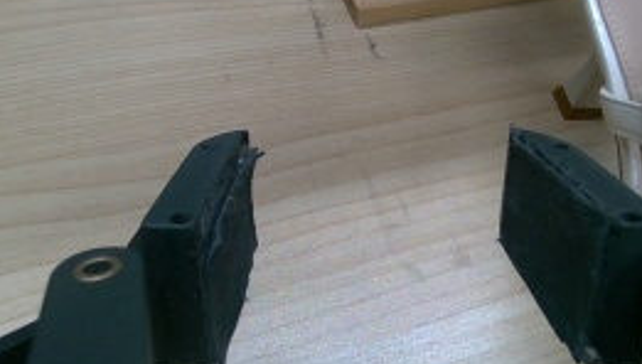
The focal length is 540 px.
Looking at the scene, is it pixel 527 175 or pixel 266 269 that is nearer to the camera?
pixel 527 175

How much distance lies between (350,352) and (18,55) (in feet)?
0.592

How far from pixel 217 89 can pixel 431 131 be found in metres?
0.086

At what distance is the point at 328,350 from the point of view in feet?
0.512

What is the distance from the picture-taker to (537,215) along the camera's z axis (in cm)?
9.1

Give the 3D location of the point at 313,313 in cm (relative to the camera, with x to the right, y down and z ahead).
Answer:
(-0.2, 3.9, 16.2)

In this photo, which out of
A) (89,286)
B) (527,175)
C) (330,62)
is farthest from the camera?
(330,62)

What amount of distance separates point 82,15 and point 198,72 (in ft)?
0.218

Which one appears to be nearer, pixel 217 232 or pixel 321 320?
pixel 217 232

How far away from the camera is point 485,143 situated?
200mm

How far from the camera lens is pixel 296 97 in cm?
21.0

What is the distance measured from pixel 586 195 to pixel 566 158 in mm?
12

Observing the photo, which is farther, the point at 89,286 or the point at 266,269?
the point at 266,269

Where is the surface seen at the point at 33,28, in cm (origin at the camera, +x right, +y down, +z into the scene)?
(-12.6, -6.8, 22.9)

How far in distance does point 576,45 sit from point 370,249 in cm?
14.1

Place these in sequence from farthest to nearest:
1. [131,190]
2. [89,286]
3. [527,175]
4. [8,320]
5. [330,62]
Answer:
[330,62] → [131,190] → [8,320] → [527,175] → [89,286]

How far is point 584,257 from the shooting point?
0.252ft

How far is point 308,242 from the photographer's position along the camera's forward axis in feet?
0.573

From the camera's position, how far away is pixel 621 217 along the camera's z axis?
73 millimetres

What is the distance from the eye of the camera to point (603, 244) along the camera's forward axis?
0.239 feet

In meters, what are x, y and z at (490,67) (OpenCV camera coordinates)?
(0.072, -0.049, 0.223)

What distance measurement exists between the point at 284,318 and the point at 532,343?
2.87 inches

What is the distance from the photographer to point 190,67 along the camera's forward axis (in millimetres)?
218
